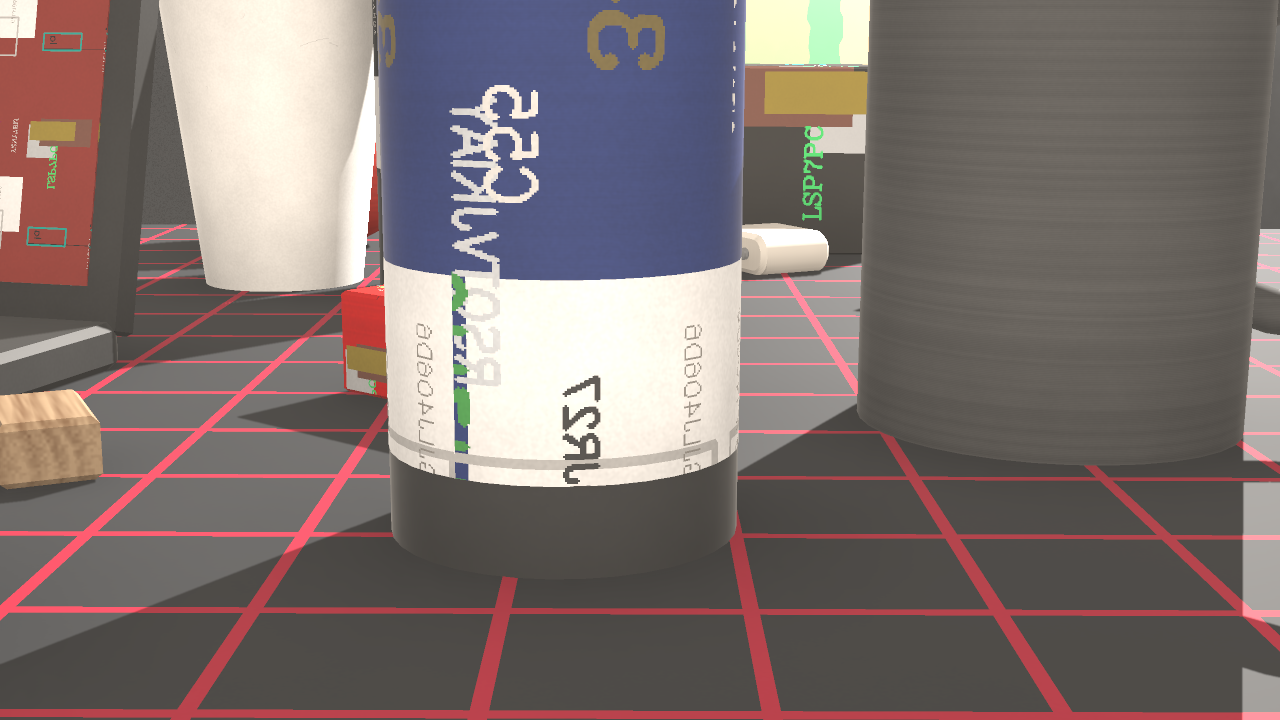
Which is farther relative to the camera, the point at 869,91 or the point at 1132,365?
the point at 869,91

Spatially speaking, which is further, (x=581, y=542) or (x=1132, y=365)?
(x=1132, y=365)

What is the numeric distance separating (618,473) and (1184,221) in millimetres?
134

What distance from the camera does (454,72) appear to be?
0.24 meters

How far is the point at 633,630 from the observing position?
0.23 m

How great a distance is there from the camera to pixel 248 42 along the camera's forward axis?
1.654ft

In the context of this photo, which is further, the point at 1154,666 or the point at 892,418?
the point at 892,418

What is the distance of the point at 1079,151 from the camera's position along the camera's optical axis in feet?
1.00

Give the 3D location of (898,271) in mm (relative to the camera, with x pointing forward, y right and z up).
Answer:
(333, 54, 18)

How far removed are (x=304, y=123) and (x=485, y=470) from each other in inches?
11.68

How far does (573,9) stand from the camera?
23.2 centimetres

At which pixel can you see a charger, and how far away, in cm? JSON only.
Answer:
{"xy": [782, 249], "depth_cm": 56.8}

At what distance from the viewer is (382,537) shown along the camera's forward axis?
0.884 ft

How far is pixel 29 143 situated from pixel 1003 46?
251 mm

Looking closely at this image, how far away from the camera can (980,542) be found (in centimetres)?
26.8

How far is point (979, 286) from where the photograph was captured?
1.041ft

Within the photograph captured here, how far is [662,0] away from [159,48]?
225.5 centimetres

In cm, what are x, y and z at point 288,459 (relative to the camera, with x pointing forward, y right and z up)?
(31.9, -7.0, -2.0)
